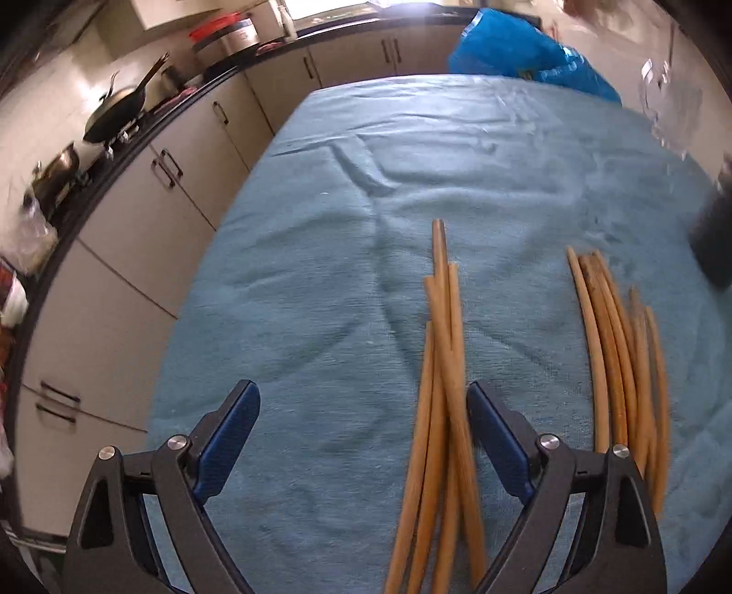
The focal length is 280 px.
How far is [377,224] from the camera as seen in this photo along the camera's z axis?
177 mm

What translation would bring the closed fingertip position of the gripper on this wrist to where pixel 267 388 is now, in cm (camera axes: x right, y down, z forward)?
(-5.0, 0.9, 0.6)

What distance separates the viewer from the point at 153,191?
2.131 feet

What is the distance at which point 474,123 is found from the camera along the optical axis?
0.227 meters

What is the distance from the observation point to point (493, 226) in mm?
159

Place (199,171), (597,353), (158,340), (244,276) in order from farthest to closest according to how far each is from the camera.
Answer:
(199,171)
(158,340)
(244,276)
(597,353)

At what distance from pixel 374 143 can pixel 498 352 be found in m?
0.214

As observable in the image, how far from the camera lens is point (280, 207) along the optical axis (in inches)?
8.21

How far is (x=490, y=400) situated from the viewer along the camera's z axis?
9.2 centimetres

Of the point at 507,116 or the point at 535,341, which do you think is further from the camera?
the point at 507,116

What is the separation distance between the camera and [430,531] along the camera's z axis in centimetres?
8.4

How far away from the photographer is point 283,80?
39.96 inches

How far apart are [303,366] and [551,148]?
0.921 ft

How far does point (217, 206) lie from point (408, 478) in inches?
45.56

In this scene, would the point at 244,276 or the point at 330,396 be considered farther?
the point at 244,276

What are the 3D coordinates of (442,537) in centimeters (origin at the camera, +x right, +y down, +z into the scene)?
(3.2, 9.2, 8.0)

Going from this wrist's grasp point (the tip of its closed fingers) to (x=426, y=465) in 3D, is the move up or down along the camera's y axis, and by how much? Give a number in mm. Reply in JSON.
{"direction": "down", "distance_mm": 31}

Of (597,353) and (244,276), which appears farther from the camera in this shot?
(244,276)

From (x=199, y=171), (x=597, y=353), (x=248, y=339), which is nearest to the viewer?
(x=597, y=353)

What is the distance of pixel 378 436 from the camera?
0.116 m

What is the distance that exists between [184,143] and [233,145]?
1.013 feet

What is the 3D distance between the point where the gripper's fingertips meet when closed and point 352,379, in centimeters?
0.5

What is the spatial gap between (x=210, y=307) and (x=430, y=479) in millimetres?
167

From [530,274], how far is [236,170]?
4.195ft

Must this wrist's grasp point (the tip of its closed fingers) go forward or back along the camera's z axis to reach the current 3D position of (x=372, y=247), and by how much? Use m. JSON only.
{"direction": "forward", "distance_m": 0.038}

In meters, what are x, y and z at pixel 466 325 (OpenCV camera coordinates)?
(0.051, 0.010, 0.133)

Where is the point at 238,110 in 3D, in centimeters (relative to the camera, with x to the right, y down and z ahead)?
(-58.5, -91.5, 98.7)
